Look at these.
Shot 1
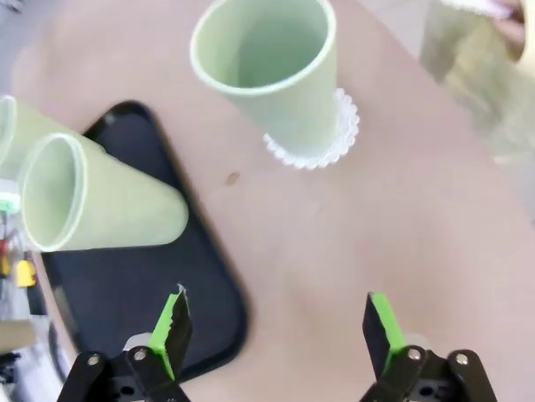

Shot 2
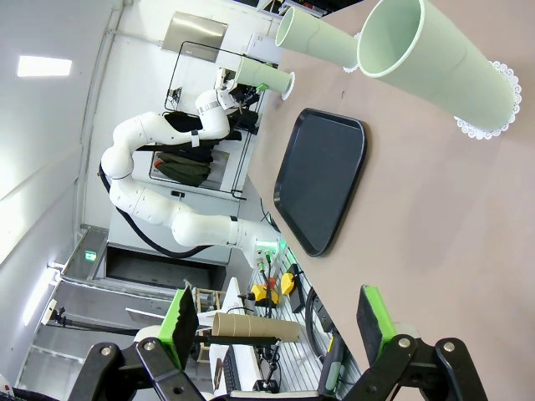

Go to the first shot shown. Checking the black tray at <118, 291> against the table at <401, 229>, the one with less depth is the table.
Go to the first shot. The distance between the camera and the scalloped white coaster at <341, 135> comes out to 0.305 m.
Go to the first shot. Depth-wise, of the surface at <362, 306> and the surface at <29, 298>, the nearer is the surface at <362, 306>.
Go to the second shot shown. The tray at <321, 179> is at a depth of 0.598 m.
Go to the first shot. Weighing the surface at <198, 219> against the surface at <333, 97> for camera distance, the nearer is the surface at <333, 97>.
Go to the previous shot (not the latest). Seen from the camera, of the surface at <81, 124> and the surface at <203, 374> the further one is the surface at <81, 124>.
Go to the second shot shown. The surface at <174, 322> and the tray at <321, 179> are 0.517 m apart.
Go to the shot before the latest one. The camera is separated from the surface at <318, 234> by 0.298 m.
